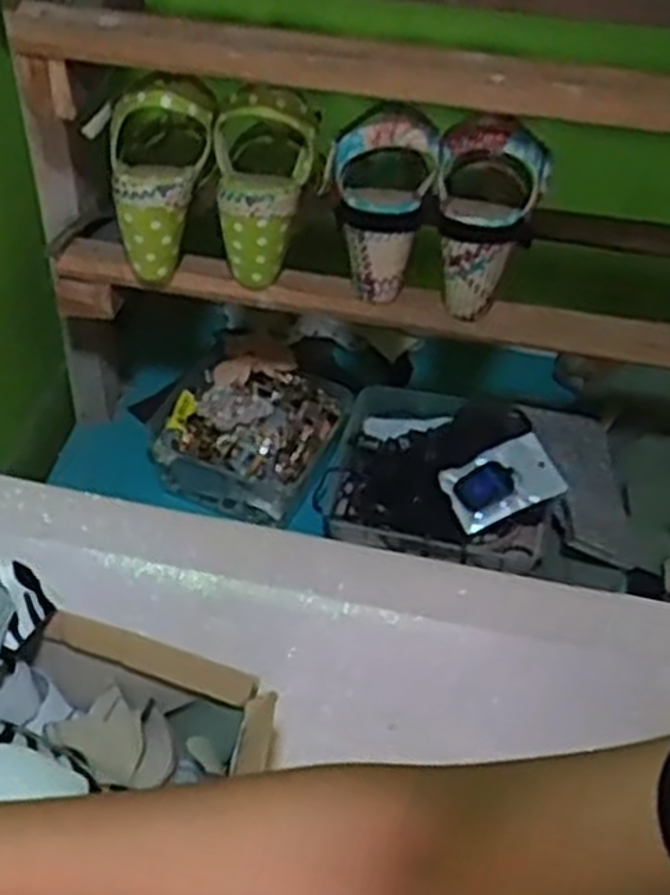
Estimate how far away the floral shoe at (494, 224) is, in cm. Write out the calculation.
Edge pixels: (502, 116), (471, 321)
Actual size across the line of sight ~ 15.7 cm
Apparent size = sqrt((502 - 471)**2 + (321 - 116)**2) = 207 px
Focal length ~ 1030 px
Distance = focal length * actual size / apparent size = 1030 * 15.7 / 207 = 78.1 cm
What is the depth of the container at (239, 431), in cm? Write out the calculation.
Edge pixels: (153, 412), (311, 478)
Actual size across the line of sight ~ 16.6 cm
Apparent size = sqrt((311 - 153)**2 + (478 - 412)**2) = 171 px
Distance = focal length * actual size / apparent size = 1030 * 16.6 / 171 = 100.0 cm
